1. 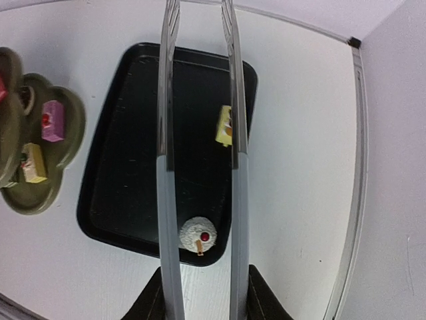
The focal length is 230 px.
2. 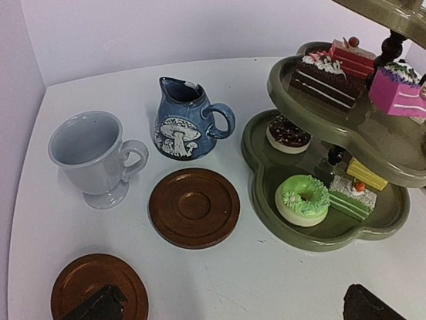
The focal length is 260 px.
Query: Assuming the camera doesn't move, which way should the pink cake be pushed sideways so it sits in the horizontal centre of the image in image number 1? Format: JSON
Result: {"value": "right"}
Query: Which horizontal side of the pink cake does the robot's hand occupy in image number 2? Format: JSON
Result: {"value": "left"}
